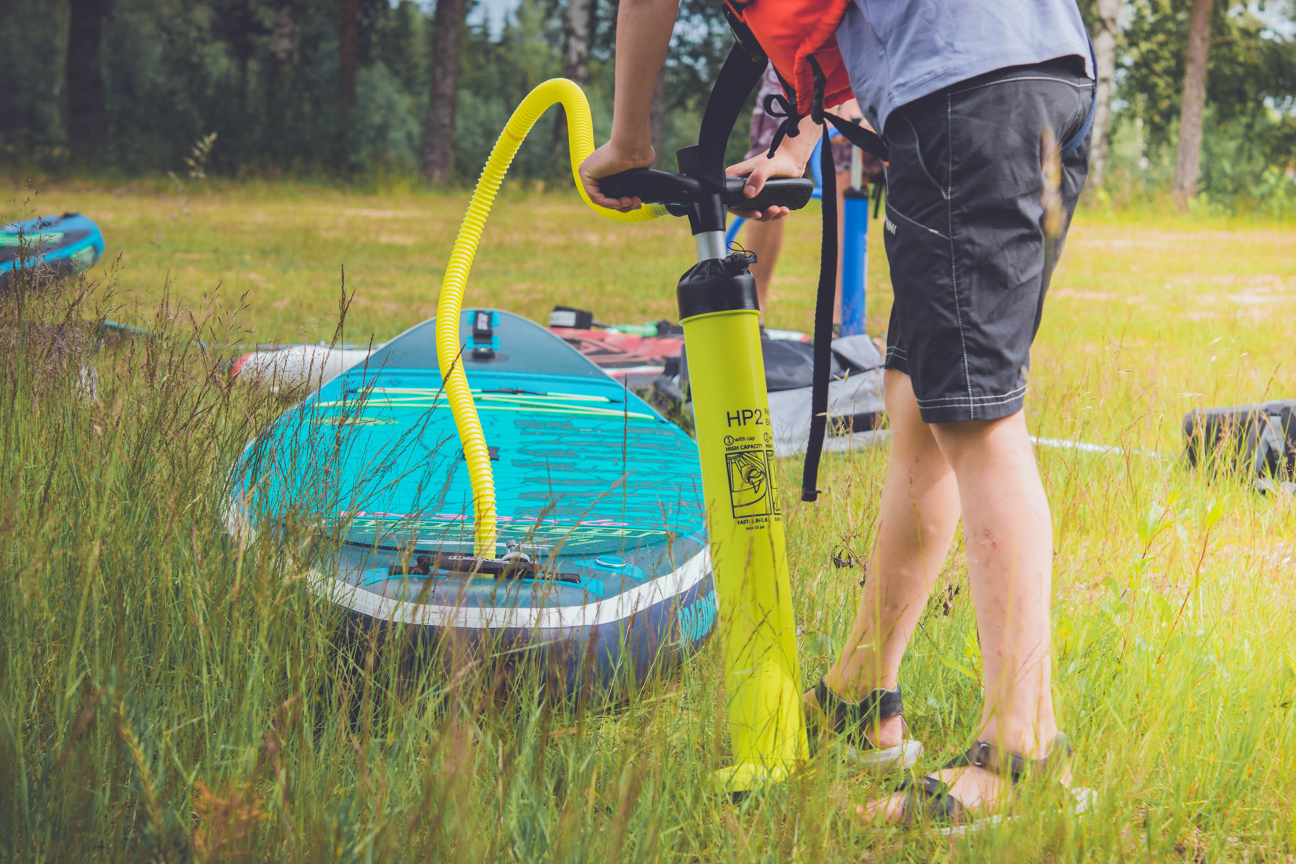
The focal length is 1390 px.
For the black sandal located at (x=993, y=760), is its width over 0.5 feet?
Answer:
No
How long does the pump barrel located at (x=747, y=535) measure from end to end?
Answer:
2 feet
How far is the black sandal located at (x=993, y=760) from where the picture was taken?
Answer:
5 feet
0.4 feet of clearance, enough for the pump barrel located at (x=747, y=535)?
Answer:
Yes
